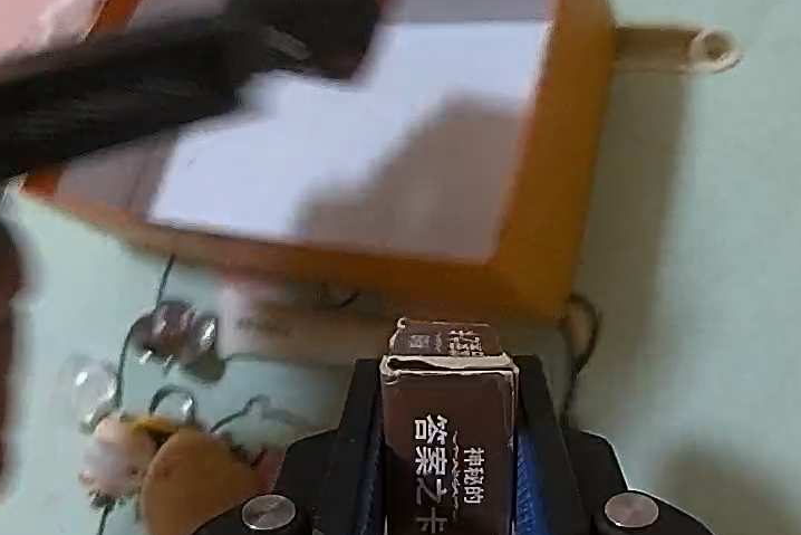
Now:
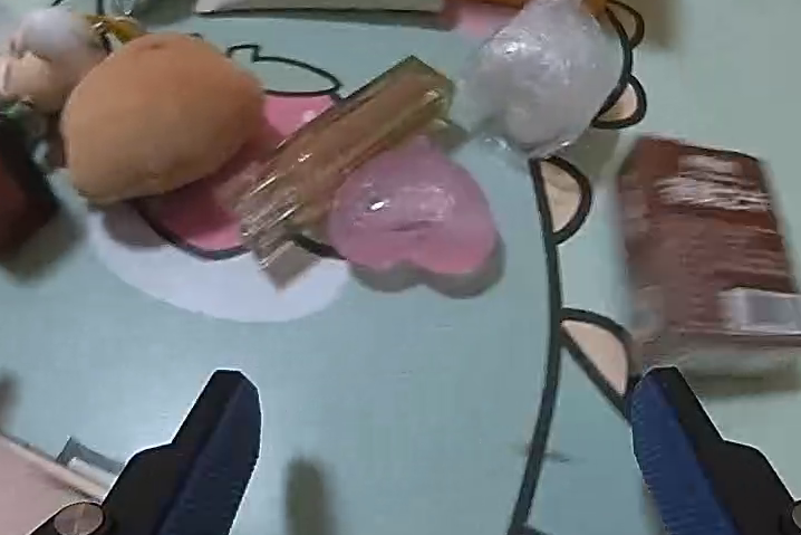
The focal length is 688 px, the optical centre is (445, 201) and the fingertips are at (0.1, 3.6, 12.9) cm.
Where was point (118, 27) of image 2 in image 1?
[153, 427]
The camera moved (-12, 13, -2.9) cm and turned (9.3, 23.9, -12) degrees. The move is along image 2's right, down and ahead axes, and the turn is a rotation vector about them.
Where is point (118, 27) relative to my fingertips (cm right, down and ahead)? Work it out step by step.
Same point in image 1: (153, 427)
Lens distortion: noticeable, but triangulation still works here
Without the rotation = (153, 427) rotated by (-9.3, -23.9, 12) degrees = (-424, 539)
Shift in x = -424 − 118 = -542 px
Pixels from centre = -424 − 445 = -869 px
Depth = (focal length × move right − pixels from centre × move ahead) / shift = (688 × (-12) − (-869) × (-2.9)) / (-542) = (-8256 − 2520.1) / (-542) = -10776.1 / (-542) = 19.9 cm
Right of the camera ≈ -10.5 cm
Down from the camera ≈ -5.6 cm
Offset = (right, down, depth) − fingertips = (-10.5, -5.6, 19.9) − (0.1, 3.6, 12.9) = (-10.6, -9.2, 7.0) cm
If I closed now, would that point be between the fingertips? no
